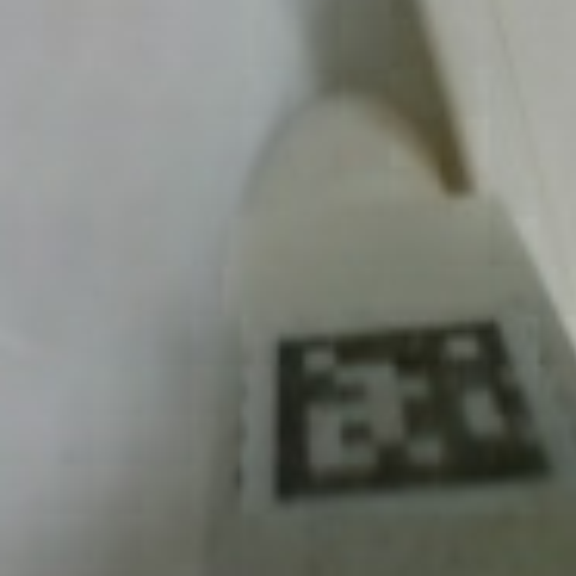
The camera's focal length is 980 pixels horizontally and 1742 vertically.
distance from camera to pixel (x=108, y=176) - 13.4 cm
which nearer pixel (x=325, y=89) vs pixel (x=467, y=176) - pixel (x=467, y=176)
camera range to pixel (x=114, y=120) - 13.3 cm
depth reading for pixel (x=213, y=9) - 13.1 cm
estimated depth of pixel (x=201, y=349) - 13.9 cm
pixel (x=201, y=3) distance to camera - 13.1 cm
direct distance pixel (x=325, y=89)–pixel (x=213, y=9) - 1.6 cm
